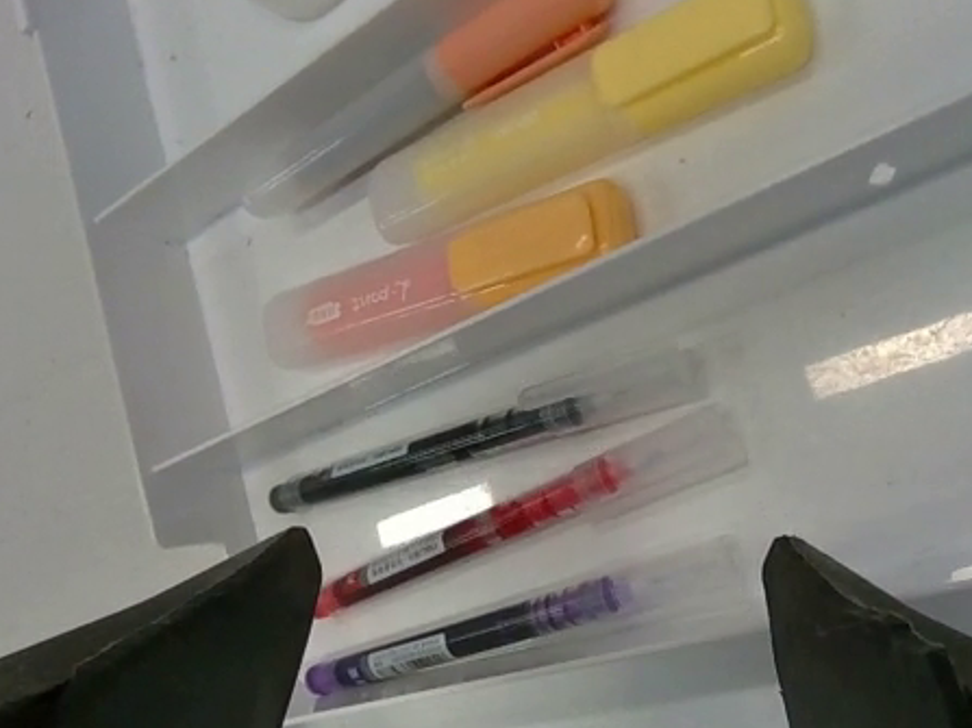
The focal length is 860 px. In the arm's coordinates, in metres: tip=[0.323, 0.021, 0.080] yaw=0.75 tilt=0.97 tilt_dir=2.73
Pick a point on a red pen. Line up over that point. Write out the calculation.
Red pen: at (696, 448)
Spot straight below the gripper: (679, 527)
Offset right in the image ≈ 0.004 m
Offset up in the image ≈ 0.019 m
Image right, in the arm's axes = (cos(yaw), sin(yaw)) = (cos(0.75), sin(0.75)) = (0.732, 0.682)
Image up, in the arm's axes = (-sin(yaw), cos(yaw)) = (-0.682, 0.732)
Move = offset right * image right + offset up * image up = 0.004 * (0.732, 0.682) + 0.019 * (-0.682, 0.732) = (-0.010, 0.017) m
New position = tip + move = (0.323, 0.021) + (-0.010, 0.017) = (0.313, 0.038) m
Length of the move = sqrt((-0.010)^2 + 0.017^2) = 0.01972 m
Lined up before moving (within 0.02 m)? 0.01972 < 0.02, so yes
